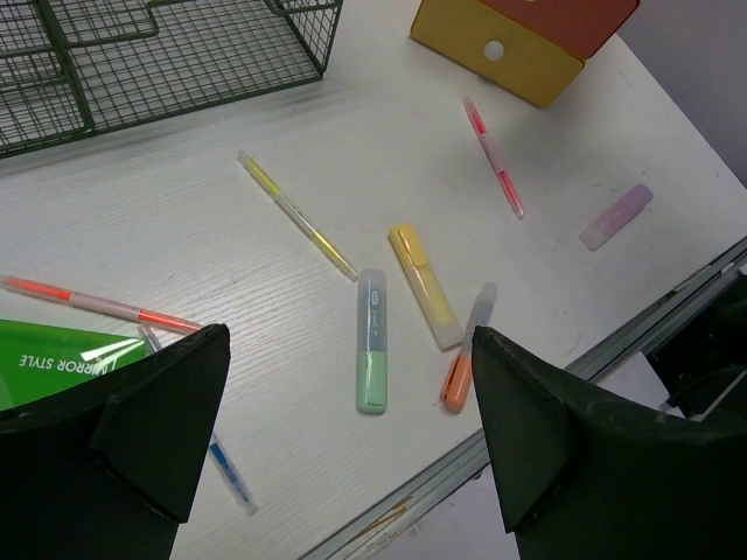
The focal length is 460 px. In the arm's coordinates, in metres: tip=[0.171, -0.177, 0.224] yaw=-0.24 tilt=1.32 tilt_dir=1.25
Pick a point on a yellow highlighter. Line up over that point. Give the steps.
Yellow highlighter: pixel (411, 253)
Where the gripper would land: (272, 421)
Gap right in the image ≈ 0.106 m
Gap up in the image ≈ 0.145 m
Image right, in the arm's axes = (cos(yaw), sin(yaw)) = (cos(-0.24), sin(-0.24)) = (0.971, -0.238)
Image up, in the arm's axes = (-sin(yaw), cos(yaw)) = (0.238, 0.971)
Move = gap right × image right + gap up × image up = 0.106 × (0.971, -0.238) + 0.145 × (0.238, 0.971) = (0.137, 0.116) m
New position = tip + move = (0.171, -0.177) + (0.137, 0.116) = (0.308, -0.061) m
Length of the move = √(0.137² + 0.116²) = 0.180 m
Lined up to begin with (within 0.02 m)? 0.180 ≥ 0.02, so no
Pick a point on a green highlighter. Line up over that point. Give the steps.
Green highlighter: pixel (371, 285)
Where the gripper would land: (272, 421)
Gap right in the image ≈ 0.072 m
Gap up in the image ≈ 0.113 m
Image right, in the arm's axes = (cos(yaw), sin(yaw)) = (cos(-0.24), sin(-0.24)) = (0.971, -0.238)
Image up, in the arm's axes = (-sin(yaw), cos(yaw)) = (0.238, 0.971)
Move = gap right × image right + gap up × image up = 0.072 × (0.971, -0.238) + 0.113 × (0.238, 0.971) = (0.097, 0.093) m
New position = tip + move = (0.171, -0.177) + (0.097, 0.093) = (0.268, -0.084) m
Length of the move = √(0.097² + 0.093²) = 0.134 m
Lined up to begin with (within 0.02 m)? 0.134 ≥ 0.02, so no
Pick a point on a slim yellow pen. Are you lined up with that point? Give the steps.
Slim yellow pen: pixel (252, 168)
Where the gripper would land: (272, 421)
Gap right in the image ≈ -0.036 m
Gap up in the image ≈ 0.215 m
Image right, in the arm's axes = (cos(yaw), sin(yaw)) = (cos(-0.24), sin(-0.24)) = (0.971, -0.238)
Image up, in the arm's axes = (-sin(yaw), cos(yaw)) = (0.238, 0.971)
Move = gap right × image right + gap up × image up = -0.036 × (0.971, -0.238) + 0.215 × (0.238, 0.971) = (0.016, 0.217) m
New position = tip + move = (0.171, -0.177) + (0.016, 0.217) = (0.187, 0.040) m
Length of the move = √(0.016² + 0.217²) = 0.218 m
Lined up (within 0.02 m)? 0.218 ≥ 0.02, so no
